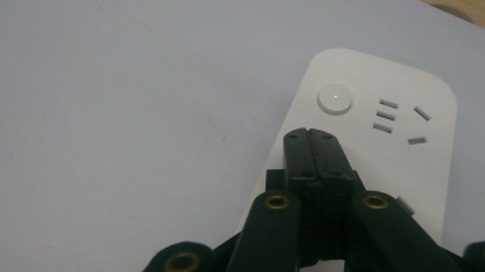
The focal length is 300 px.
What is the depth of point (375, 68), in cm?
13.9
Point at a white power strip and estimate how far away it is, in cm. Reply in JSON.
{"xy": [369, 99], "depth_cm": 13.1}
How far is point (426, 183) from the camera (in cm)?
11.3
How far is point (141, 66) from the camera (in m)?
0.178
